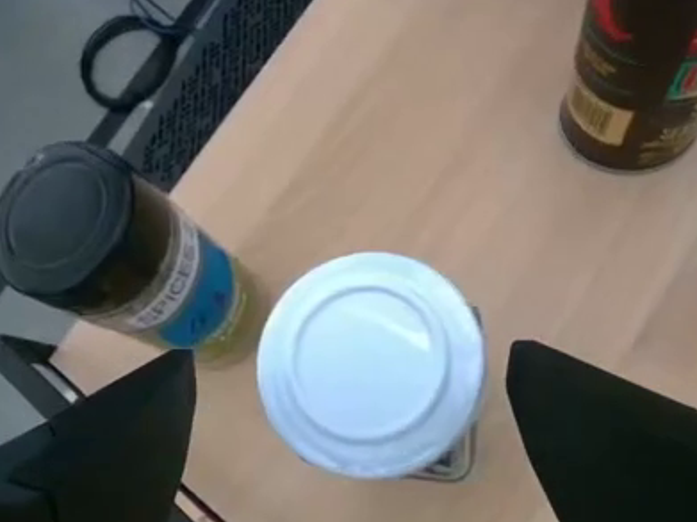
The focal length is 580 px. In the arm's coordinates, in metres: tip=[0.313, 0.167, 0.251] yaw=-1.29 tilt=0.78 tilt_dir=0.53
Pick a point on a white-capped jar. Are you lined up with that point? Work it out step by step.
White-capped jar: pixel (373, 364)
Going straight down, the gripper lands at: (356, 380)
Error right in the image ≈ 0.003 m
Error up in the image ≈ 0.002 m
Image right, in the arm's axes = (cos(yaw), sin(yaw)) = (cos(-1.29), sin(-1.29)) = (0.277, -0.961)
Image up, in the arm's axes = (-sin(yaw), cos(yaw)) = (0.961, 0.277)
Move = error right × image right + error up × image up = 0.003 × (0.277, -0.961) + 0.002 × (0.961, 0.277) = (0.003, -0.002) m
Goal = tip + move = (0.313, 0.167) + (0.003, -0.002) = (0.316, 0.165) m
Distance to move = √(0.003² + (-0.002)²) = 0.004 m
Lined up (within 0.02 m)? 0.004 < 0.02, so yes
